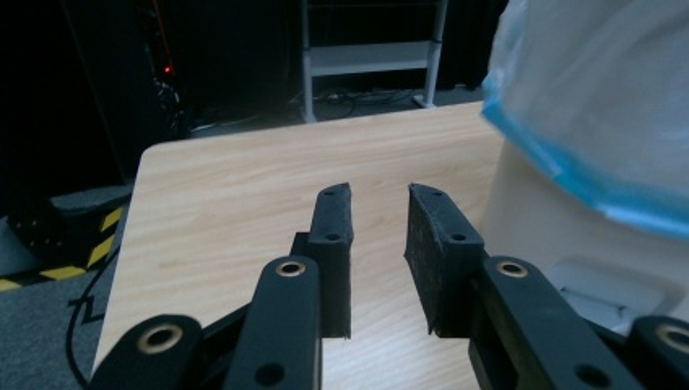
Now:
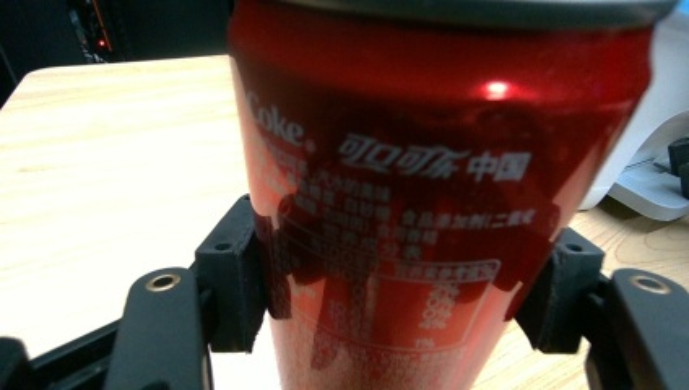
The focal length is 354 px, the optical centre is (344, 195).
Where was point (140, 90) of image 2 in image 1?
[235, 171]
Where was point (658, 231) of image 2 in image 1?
out of view
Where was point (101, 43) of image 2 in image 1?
[166, 69]
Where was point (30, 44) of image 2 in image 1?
[114, 82]
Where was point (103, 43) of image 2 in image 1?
[168, 69]
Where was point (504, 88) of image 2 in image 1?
out of view
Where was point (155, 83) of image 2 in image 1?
[245, 163]
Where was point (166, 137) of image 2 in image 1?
[266, 229]
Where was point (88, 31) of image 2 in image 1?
[156, 60]
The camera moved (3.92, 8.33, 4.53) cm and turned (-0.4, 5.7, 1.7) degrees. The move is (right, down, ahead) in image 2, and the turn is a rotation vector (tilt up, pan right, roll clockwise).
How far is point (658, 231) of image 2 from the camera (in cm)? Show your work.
In image 1: out of view, so can't triangulate
Estimated depth ≈ 23.3 cm
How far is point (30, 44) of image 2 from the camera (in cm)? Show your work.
In image 1: (114, 82)
Lens distortion: small
Corrected for the turn = (114, 82) rotated by (0.4, -5.7, -1.7) degrees = (56, 79)
Parallax in y = 79 - 44 = 35 px
Pixels from centre = 79 - 195 = -116 px
Depth = (focal length * move down - pixels from centre * move ahead) / parallax = (354 * 8.33 - (-116) * 4.53) / 35 = (2948.82 - (-525.48)) / 35 = 3474.3 / 35 = 99.3 cm
